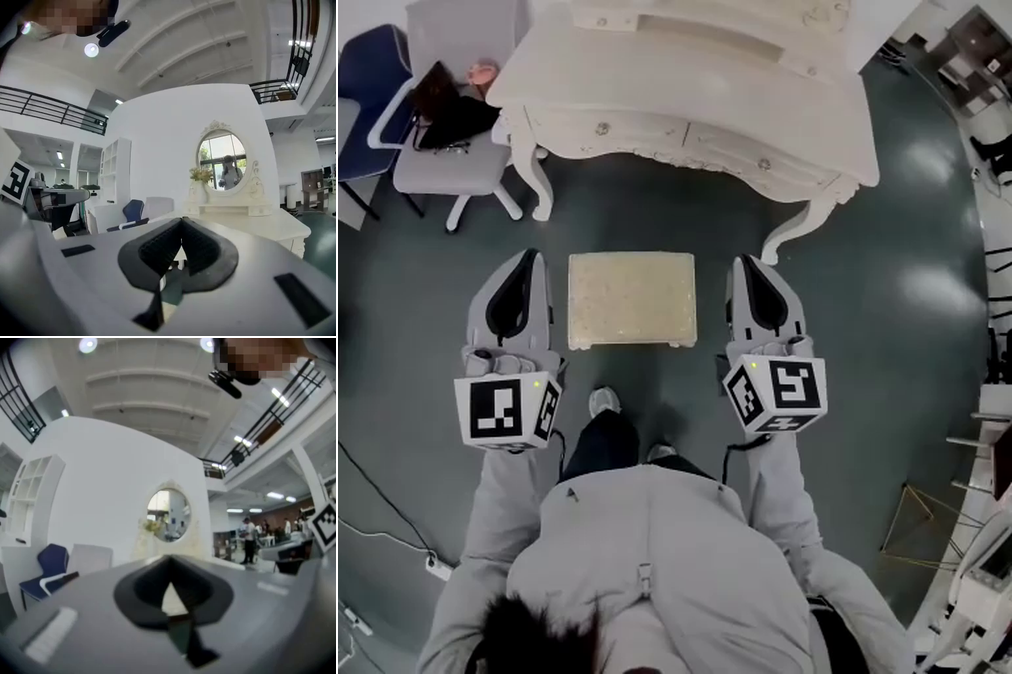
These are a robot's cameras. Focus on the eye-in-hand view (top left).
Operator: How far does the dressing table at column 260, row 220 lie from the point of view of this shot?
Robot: I'd estimate 41.9 centimetres.
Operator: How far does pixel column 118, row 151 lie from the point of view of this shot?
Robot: I'd estimate 164.3 centimetres.
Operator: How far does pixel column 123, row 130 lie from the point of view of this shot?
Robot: I'd estimate 220.3 centimetres.
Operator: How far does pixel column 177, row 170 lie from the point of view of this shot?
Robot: I'd estimate 108.7 centimetres.
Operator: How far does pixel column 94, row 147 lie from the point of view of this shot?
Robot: I'd estimate 298.0 centimetres.
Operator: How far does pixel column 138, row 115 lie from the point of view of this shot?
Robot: I'd estimate 186.1 centimetres.
